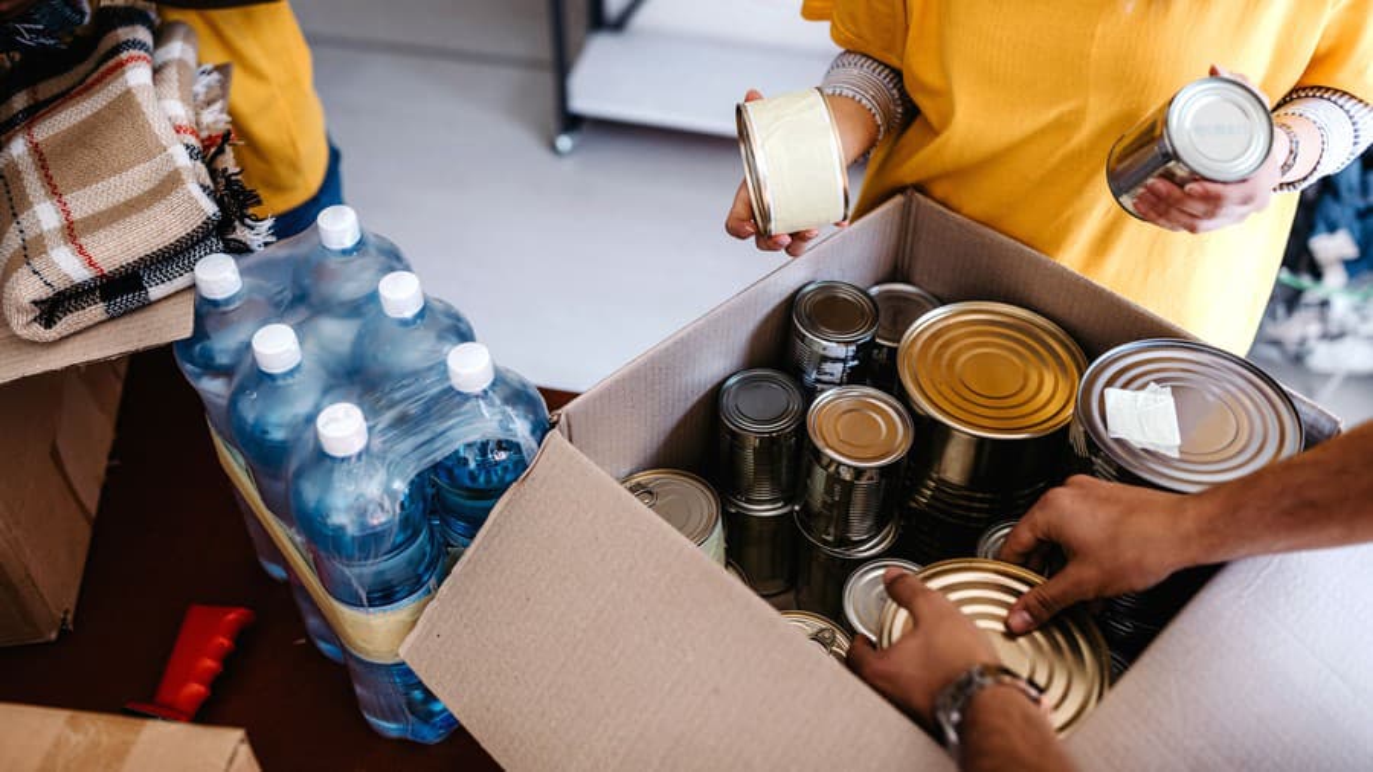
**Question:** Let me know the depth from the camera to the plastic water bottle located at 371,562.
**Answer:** about 89.1 cm

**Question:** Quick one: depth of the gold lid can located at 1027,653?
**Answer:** about 86.6 cm

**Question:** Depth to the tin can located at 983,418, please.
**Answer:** about 98.6 cm

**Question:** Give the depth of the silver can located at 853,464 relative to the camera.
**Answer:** about 95.4 cm

